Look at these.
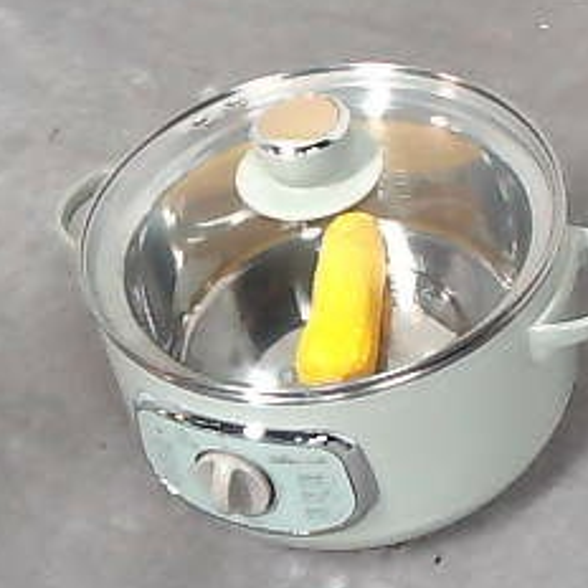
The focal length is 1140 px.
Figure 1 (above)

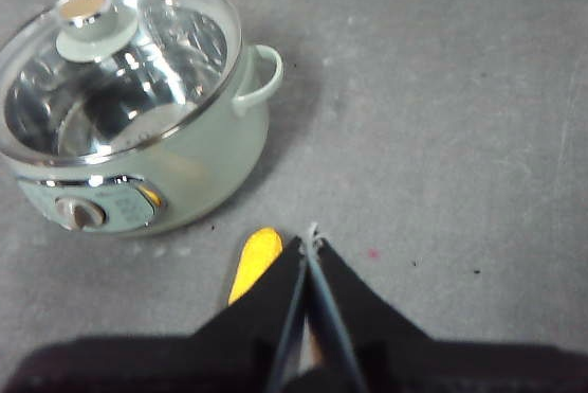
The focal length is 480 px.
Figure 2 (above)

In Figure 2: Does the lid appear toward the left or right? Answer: left
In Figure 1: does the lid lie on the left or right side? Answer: right
